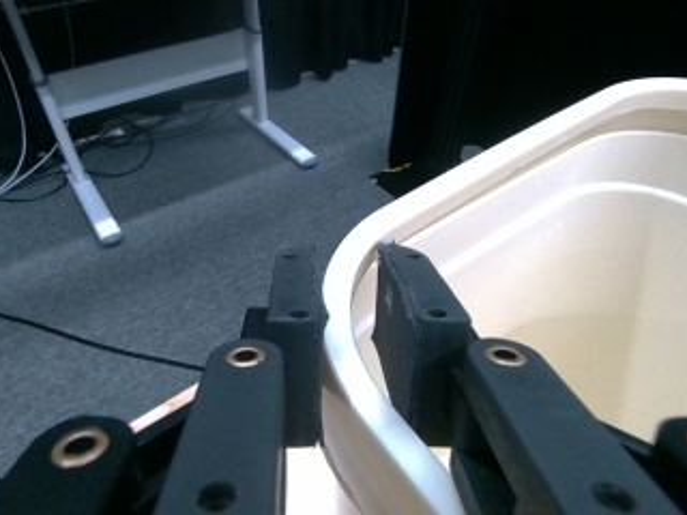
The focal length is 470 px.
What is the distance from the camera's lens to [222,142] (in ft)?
5.925

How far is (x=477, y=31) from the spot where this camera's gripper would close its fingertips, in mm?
1286

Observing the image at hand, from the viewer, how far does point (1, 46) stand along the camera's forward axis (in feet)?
4.438

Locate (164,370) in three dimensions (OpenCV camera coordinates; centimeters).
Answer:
(-43.8, 27.5, 110.0)

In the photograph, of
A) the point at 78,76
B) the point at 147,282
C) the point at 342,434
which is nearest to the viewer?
the point at 342,434

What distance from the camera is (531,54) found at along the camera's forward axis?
1247 mm

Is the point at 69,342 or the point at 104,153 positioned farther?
the point at 104,153

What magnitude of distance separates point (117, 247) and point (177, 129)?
0.693 metres

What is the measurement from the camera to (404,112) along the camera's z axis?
1.469 meters

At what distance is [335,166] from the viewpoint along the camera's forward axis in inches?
67.98

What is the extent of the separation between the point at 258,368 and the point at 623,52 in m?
1.263

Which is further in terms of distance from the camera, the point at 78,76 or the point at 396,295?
the point at 78,76

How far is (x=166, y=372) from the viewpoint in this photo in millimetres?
1097

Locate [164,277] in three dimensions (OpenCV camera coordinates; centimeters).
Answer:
(-51.7, 5.9, 130.1)

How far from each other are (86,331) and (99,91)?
81.0cm

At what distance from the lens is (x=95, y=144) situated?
175.1cm

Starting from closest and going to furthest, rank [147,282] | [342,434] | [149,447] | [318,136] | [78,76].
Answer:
1. [149,447]
2. [342,434]
3. [147,282]
4. [78,76]
5. [318,136]

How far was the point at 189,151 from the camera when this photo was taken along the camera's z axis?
5.759 ft

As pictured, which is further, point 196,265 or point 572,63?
point 196,265

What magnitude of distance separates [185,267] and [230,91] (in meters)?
1.043

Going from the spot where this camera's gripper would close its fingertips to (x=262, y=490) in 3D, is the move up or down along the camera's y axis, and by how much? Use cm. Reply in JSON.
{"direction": "down", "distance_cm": 1.6}

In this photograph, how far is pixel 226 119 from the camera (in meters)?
1.928

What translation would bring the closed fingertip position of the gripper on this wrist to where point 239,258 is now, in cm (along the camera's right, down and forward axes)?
(-31.2, -0.5, 125.9)

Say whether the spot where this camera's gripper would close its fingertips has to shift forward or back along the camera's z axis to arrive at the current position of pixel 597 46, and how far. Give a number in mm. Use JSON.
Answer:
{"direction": "forward", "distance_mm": 992}

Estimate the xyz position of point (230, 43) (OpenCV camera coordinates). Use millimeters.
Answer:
(-414, -782, 1672)

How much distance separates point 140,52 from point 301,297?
172.3 cm

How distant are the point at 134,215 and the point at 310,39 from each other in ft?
3.921
